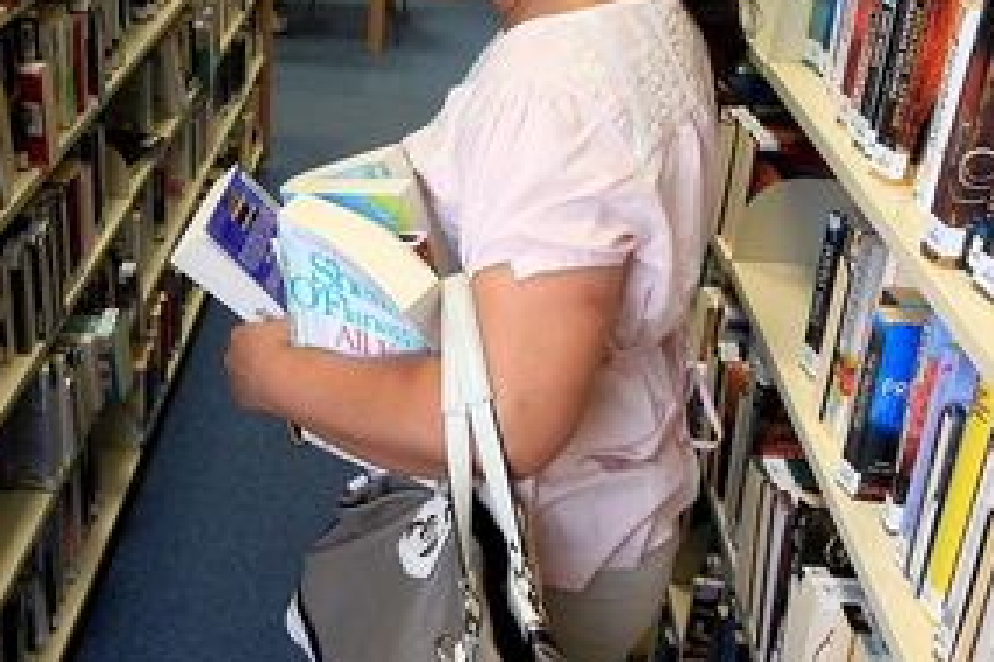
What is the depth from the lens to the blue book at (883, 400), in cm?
135.6
